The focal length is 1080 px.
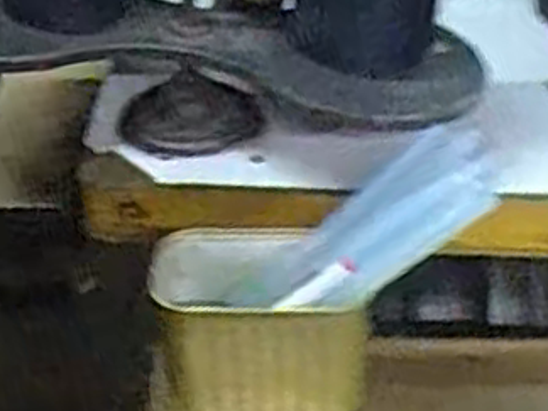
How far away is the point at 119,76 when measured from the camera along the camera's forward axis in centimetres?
65.2

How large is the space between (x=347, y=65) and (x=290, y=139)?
51mm

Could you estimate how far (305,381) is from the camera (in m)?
0.515

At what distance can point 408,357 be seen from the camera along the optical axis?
1.861 ft

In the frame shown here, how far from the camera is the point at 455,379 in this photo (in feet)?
1.805

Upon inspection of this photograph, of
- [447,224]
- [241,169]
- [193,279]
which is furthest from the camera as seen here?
[241,169]

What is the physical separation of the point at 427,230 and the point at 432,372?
5.01 inches

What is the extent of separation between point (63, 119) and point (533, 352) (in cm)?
30.0

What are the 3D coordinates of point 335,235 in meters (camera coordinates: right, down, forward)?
(0.029, 0.014, 0.504)

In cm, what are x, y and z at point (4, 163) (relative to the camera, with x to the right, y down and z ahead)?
(-16.3, -2.6, 65.6)

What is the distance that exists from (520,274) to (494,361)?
130 mm

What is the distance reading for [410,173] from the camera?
473mm

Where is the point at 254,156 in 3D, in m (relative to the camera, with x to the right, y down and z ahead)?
(-0.011, -0.027, 0.595)

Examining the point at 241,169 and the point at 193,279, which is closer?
the point at 193,279

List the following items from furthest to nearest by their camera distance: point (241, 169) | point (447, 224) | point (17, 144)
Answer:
point (17, 144) > point (241, 169) > point (447, 224)

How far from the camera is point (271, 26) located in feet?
1.946

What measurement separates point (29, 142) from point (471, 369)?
0.980 ft

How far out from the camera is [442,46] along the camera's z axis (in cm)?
57.7

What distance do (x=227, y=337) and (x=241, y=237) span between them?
54mm

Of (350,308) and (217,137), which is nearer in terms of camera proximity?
(350,308)

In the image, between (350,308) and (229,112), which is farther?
(229,112)

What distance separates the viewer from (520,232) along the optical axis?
560mm

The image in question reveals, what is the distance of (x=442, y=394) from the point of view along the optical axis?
1.776ft
